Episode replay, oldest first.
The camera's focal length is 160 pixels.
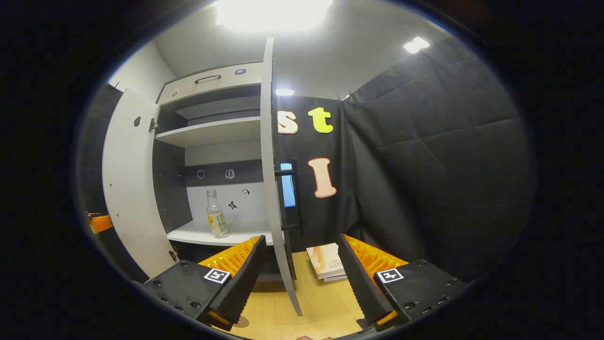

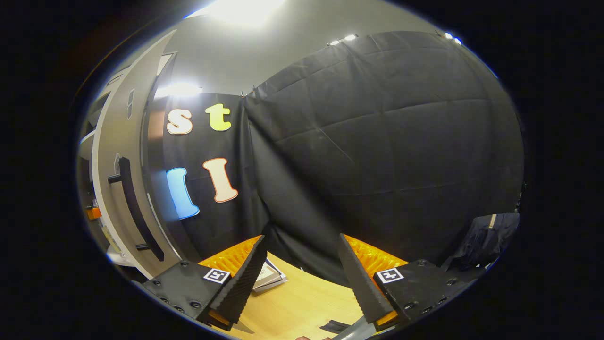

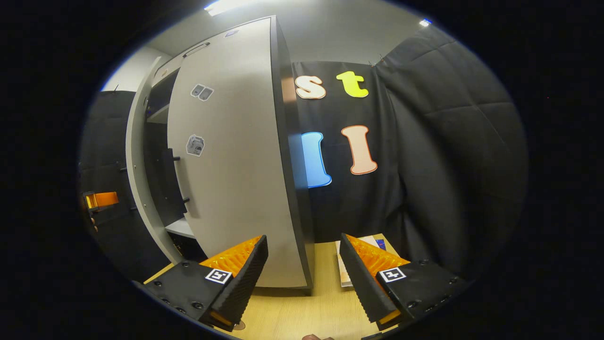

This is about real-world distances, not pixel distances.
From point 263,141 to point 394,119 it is 89 centimeters.
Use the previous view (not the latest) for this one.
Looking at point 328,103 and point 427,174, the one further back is point 328,103.
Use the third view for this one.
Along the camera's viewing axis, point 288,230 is 28 centimeters out.
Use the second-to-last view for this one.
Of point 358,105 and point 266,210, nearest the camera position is point 358,105.
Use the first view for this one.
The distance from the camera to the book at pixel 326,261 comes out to 57 centimeters.
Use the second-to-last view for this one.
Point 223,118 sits 97 centimeters from the camera.
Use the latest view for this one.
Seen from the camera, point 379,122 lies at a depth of 83 centimeters.
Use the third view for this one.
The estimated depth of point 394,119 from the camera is 77 centimeters.
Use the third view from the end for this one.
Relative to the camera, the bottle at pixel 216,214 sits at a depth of 47 centimeters.
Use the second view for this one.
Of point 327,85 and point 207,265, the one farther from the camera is point 327,85.
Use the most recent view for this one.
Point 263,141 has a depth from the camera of 25 centimeters.
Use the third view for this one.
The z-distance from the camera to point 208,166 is 25 centimeters.
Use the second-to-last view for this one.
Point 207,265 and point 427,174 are 61 centimeters apart.
